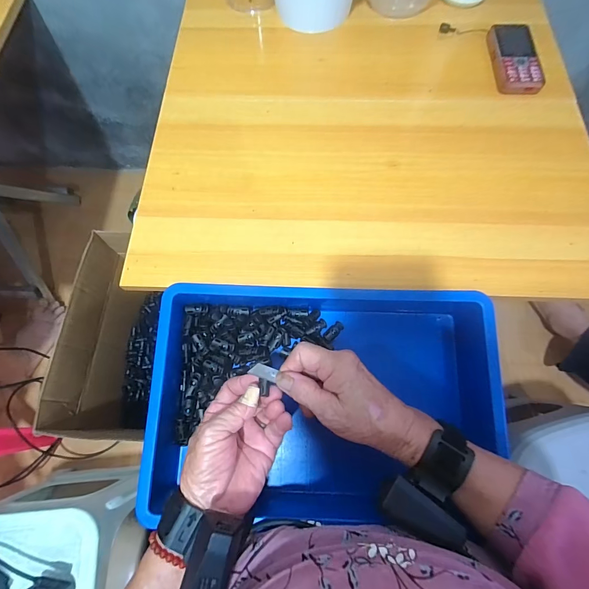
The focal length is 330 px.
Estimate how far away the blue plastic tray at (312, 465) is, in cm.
37.6
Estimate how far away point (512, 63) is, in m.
0.48
